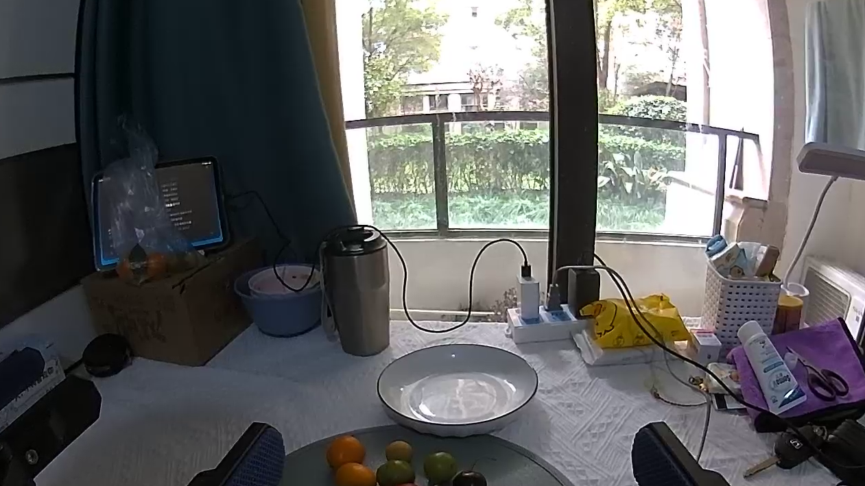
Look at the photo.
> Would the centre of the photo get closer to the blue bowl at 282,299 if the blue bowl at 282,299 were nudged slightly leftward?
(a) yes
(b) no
b
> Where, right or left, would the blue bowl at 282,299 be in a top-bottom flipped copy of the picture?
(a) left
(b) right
a
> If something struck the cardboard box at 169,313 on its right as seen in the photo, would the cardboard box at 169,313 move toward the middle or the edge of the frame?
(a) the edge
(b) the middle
a
